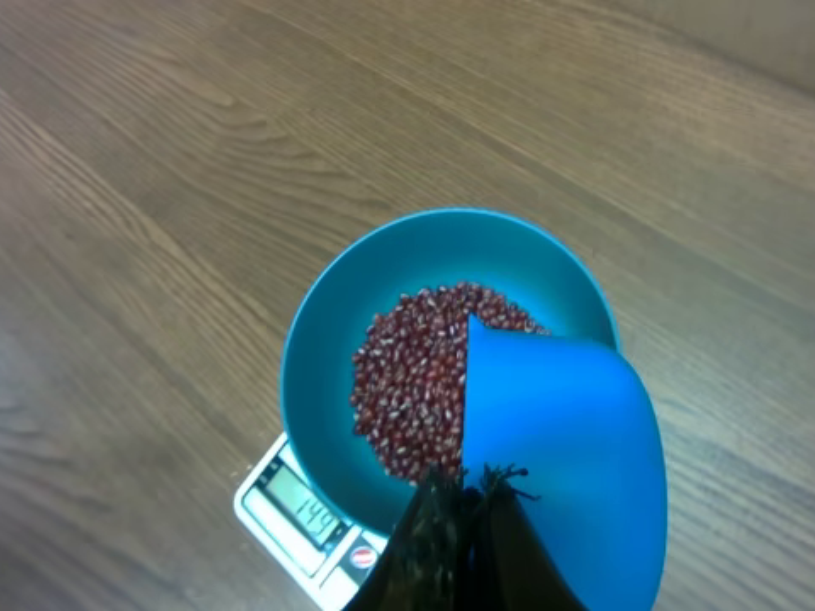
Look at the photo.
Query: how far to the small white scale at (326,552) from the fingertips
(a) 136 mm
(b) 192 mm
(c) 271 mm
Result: (c) 271 mm
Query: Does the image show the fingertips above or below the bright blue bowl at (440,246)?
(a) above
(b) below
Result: (b) below
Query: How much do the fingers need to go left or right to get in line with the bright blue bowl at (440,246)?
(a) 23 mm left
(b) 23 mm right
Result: (a) 23 mm left
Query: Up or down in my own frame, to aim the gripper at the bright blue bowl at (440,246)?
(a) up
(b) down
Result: (b) down
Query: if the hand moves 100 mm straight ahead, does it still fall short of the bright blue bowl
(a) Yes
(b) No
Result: (a) Yes
